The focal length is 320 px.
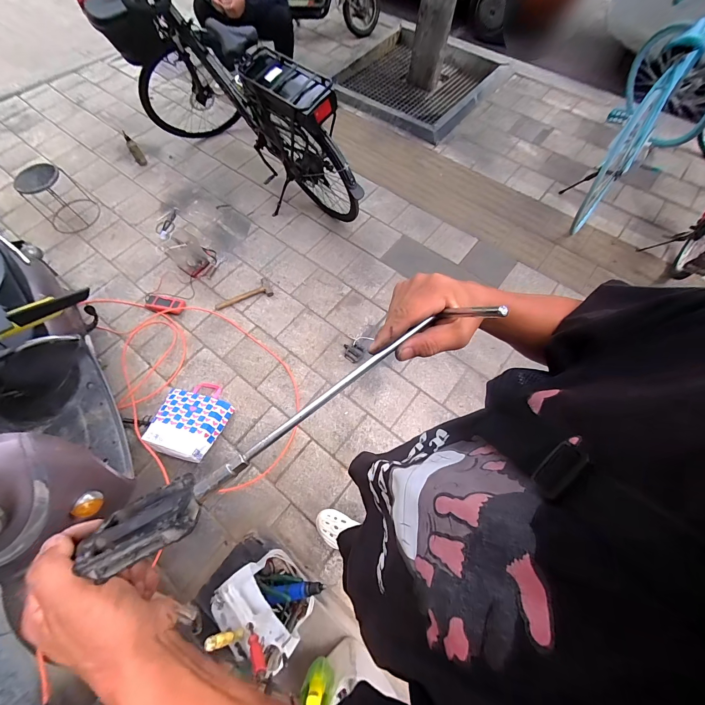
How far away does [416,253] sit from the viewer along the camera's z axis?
186.3 centimetres

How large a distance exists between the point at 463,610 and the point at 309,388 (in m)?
1.347

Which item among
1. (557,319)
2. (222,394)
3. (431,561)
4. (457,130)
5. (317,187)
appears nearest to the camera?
(431,561)

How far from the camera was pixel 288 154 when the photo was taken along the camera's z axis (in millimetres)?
1595

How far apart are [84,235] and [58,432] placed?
134.2 cm

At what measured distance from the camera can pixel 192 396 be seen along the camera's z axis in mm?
1476

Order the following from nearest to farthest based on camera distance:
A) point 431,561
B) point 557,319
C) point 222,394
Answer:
point 431,561, point 557,319, point 222,394

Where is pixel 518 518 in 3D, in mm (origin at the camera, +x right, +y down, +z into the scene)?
(109, 109, 210)

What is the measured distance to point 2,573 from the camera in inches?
30.68

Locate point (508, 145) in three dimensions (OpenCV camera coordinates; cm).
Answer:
(104.5, -138.8, 216.2)

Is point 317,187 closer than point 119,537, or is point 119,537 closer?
point 119,537

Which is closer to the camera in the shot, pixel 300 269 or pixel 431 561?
pixel 431 561

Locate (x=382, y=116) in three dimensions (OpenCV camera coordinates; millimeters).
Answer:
(203, -1585, 2159)

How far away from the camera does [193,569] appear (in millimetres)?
1212

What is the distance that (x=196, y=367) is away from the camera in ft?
5.242

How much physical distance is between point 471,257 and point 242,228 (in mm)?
1360

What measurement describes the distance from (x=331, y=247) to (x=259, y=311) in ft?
1.801

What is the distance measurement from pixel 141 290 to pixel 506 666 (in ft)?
6.878

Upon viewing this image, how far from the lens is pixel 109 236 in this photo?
1.904m

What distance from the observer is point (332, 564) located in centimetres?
124.8

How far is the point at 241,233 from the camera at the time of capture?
1.909 metres

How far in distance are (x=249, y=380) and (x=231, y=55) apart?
1329mm

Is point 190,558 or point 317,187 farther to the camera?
point 317,187
